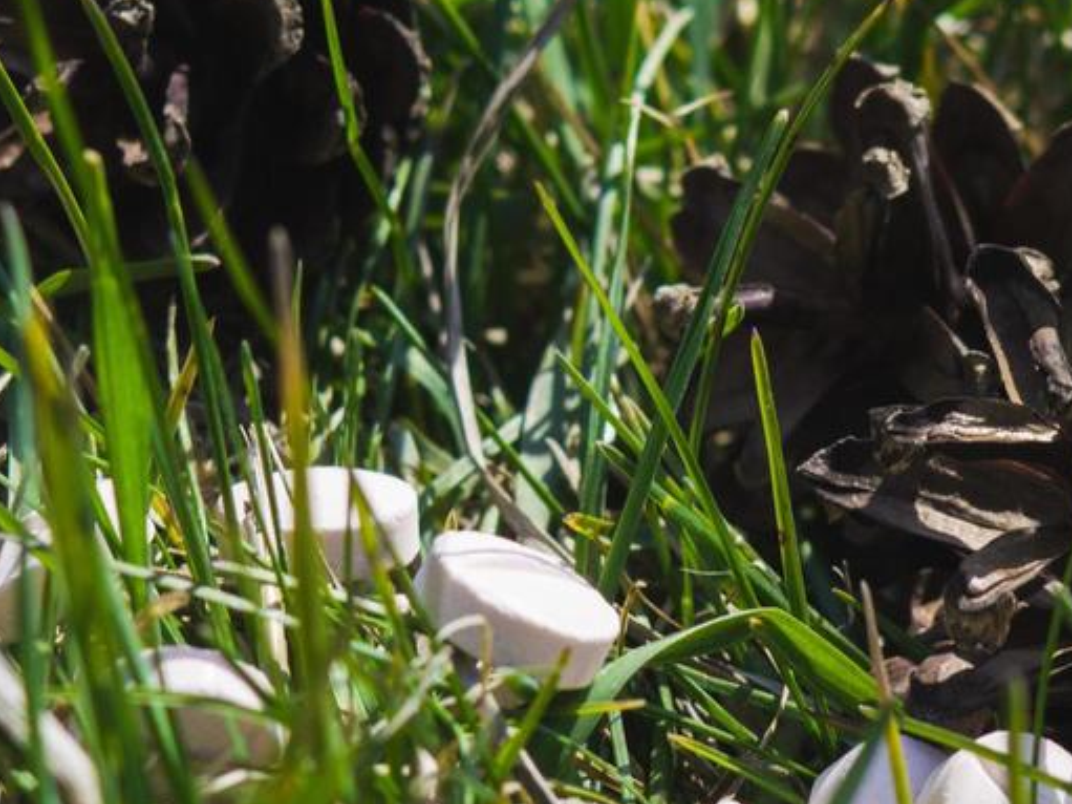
So how far away from us is the oval white pill at pixel 517,605 in this picture? Reply in plain English.
The depth is 9.4 inches.
What's the z-distance of point 739,763 from the camera? Reply in plain English.
9.7 inches or so.
Tell me how far into the scene point 963,259 sits, measured from the camera. Reply in plain English.
10.4 inches or so.
Say the depth of point 225,120. Reply in plain English.
It's about 10.7 inches away.
